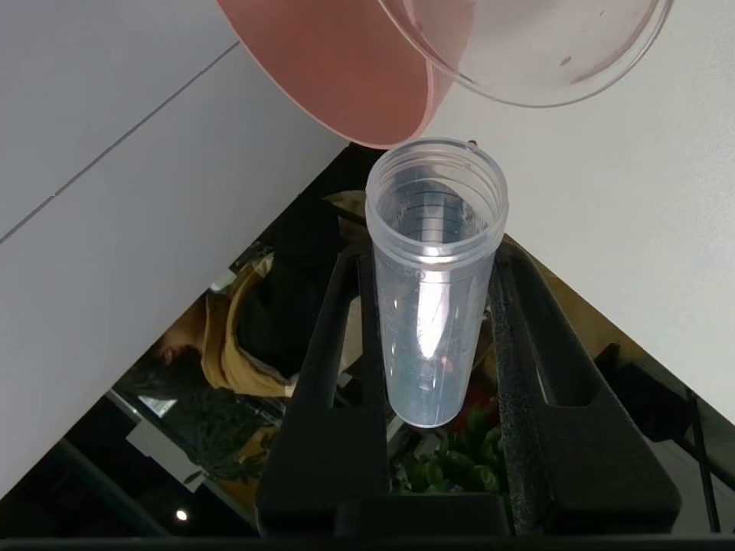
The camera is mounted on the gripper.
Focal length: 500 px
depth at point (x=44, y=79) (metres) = 0.31
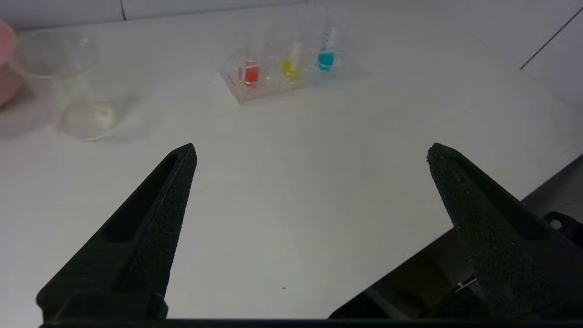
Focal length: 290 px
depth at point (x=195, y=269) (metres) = 0.31
